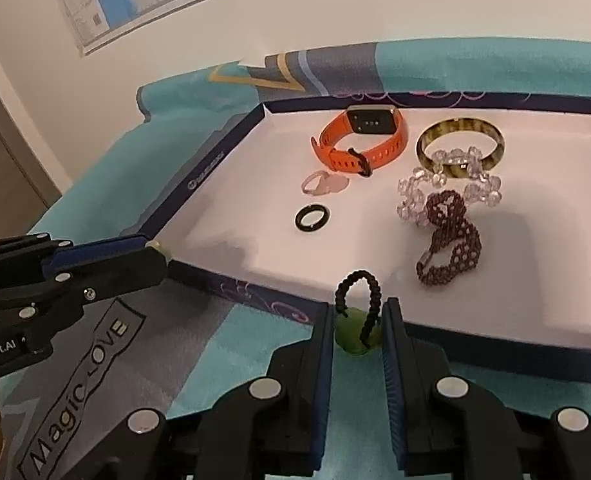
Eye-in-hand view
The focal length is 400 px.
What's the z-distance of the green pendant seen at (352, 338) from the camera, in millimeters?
126 mm
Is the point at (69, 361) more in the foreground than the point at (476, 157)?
nope
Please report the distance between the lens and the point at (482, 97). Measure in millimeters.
243 mm
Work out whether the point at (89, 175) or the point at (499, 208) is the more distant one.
the point at (89, 175)
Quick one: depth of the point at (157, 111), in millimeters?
585 mm
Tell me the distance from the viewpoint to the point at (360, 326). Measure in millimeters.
125 mm
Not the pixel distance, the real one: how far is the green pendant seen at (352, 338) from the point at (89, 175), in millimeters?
506 mm
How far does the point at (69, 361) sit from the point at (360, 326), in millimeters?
243 mm
